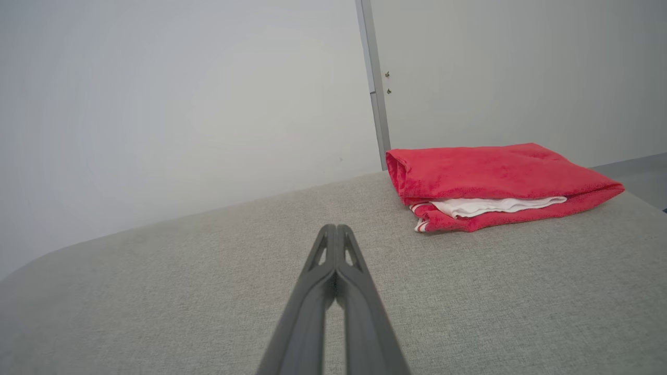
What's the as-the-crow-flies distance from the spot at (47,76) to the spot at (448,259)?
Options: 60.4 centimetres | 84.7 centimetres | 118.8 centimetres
84.7 centimetres
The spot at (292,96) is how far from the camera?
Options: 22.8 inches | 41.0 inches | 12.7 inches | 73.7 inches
22.8 inches
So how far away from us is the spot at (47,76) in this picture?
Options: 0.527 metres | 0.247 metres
0.527 metres
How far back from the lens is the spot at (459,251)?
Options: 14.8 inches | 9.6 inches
9.6 inches
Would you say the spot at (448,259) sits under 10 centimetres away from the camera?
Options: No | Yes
No
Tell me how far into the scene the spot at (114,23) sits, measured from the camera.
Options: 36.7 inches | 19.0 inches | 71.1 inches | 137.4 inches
19.0 inches
